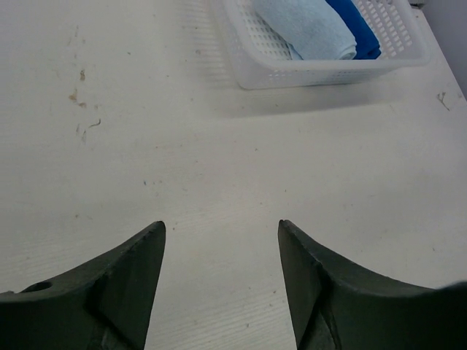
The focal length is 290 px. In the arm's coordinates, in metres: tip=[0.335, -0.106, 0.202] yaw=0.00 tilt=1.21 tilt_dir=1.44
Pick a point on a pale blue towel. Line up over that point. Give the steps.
Pale blue towel: at (309, 25)
Where the gripper would land: (172, 254)
Gap right in the image ≈ 0.169 m
Gap up in the image ≈ 0.335 m
Image right, in the arm's axes = (cos(yaw), sin(yaw)) = (cos(0.00), sin(0.00)) = (1.000, 0.000)
Image up, in the arm's axes = (-sin(yaw), cos(yaw)) = (0.000, 1.000)
Move = gap right · image right + gap up · image up = 0.169 · (1.000, 0.000) + 0.335 · (0.000, 1.000) = (0.169, 0.335) m
Target = tip + move = (0.335, -0.106) + (0.169, 0.335) = (0.504, 0.229) m
Length of the move = √(0.169² + 0.335²) = 0.375 m
Already lined up (within 0.02 m)? 0.375 ≥ 0.02, so no
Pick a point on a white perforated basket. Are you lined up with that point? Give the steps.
White perforated basket: at (263, 65)
Where the gripper would land: (172, 254)
Gap right in the image ≈ 0.072 m
Gap up in the image ≈ 0.199 m
Image right, in the arm's axes = (cos(yaw), sin(yaw)) = (cos(0.00), sin(0.00)) = (1.000, 0.000)
Image up, in the arm's axes = (-sin(yaw), cos(yaw)) = (0.000, 1.000)
Move = gap right · image right + gap up · image up = 0.072 · (1.000, 0.000) + 0.199 · (0.000, 1.000) = (0.072, 0.199) m
Target = tip + move = (0.335, -0.106) + (0.072, 0.199) = (0.407, 0.093) m
Length of the move = √(0.072² + 0.199²) = 0.212 m
Lined up (within 0.02 m)? 0.212 ≥ 0.02, so no
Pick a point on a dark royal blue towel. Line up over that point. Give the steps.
Dark royal blue towel: at (368, 50)
Where the gripper would land: (172, 254)
Gap right in the image ≈ 0.282 m
Gap up in the image ≈ 0.324 m
Image right, in the arm's axes = (cos(yaw), sin(yaw)) = (cos(0.00), sin(0.00)) = (1.000, 0.000)
Image up, in the arm's axes = (-sin(yaw), cos(yaw)) = (0.000, 1.000)
Move = gap right · image right + gap up · image up = 0.282 · (1.000, 0.000) + 0.324 · (0.000, 1.000) = (0.282, 0.324) m
Target = tip + move = (0.335, -0.106) + (0.282, 0.324) = (0.617, 0.218) m
Length of the move = √(0.282² + 0.324²) = 0.430 m
Already lined up (within 0.02 m)? 0.430 ≥ 0.02, so no
